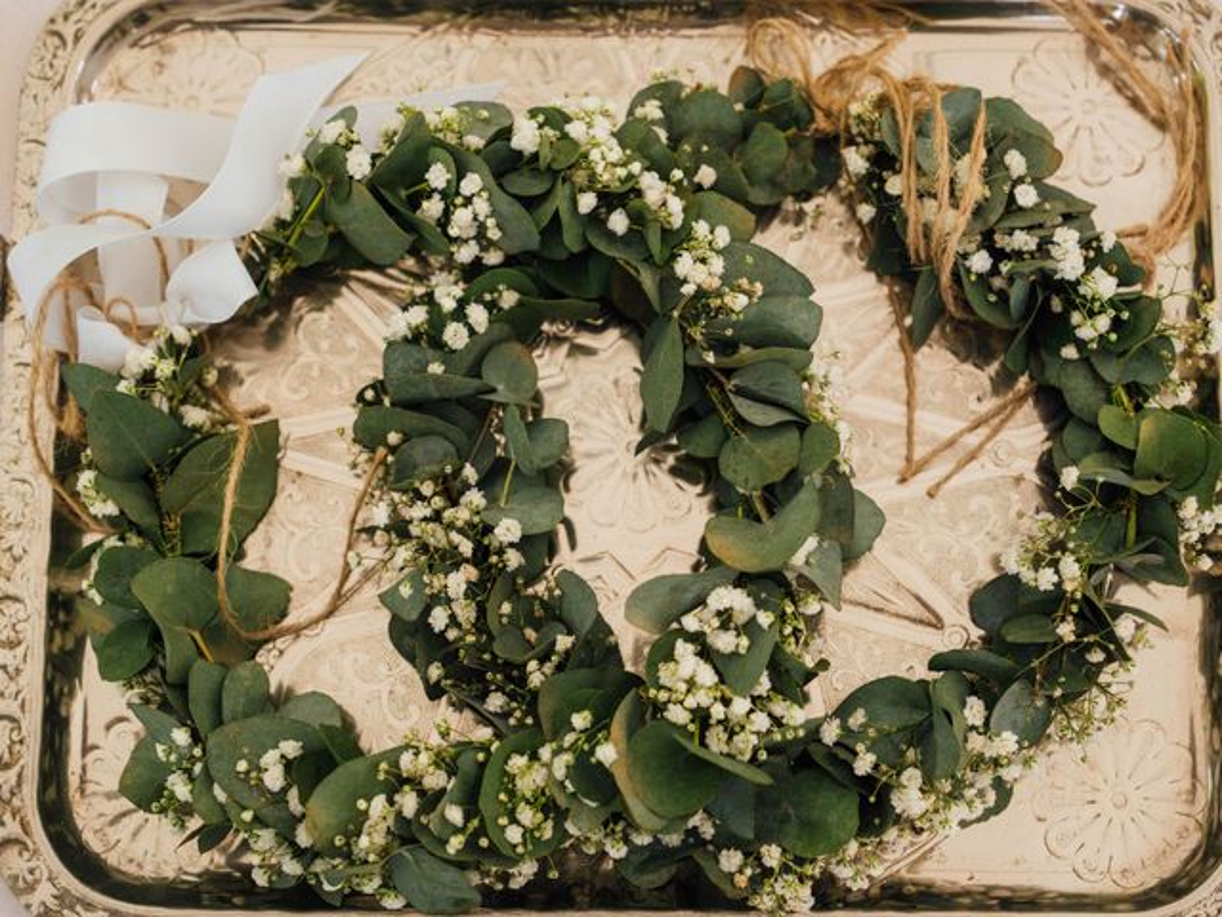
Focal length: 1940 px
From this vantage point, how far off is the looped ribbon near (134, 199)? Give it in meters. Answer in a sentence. The camera's distance to the looped ribbon near (134, 199) comes out to 0.637 m.
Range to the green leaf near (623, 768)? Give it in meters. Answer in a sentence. Relative to the camera, the green leaf near (623, 768) sits at a depth of 0.558 m.
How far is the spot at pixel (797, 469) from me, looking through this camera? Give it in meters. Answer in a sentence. The camera's distance to the spot at pixel (797, 469) comes out to 0.599 m.
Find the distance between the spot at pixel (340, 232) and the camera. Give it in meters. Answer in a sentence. The estimated depth of the spot at pixel (340, 232) from the camera is 0.631 m.
